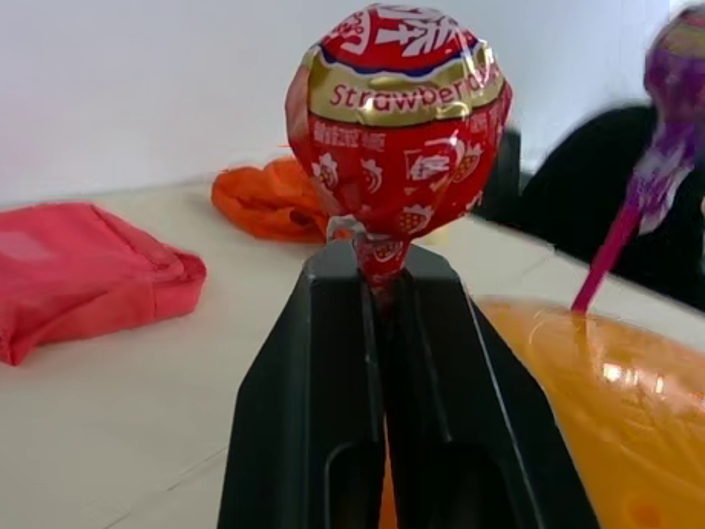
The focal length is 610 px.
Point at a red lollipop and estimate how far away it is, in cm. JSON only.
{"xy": [399, 114], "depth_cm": 6.8}
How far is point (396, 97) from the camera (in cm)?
6.9
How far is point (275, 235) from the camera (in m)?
0.661
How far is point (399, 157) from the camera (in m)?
0.068
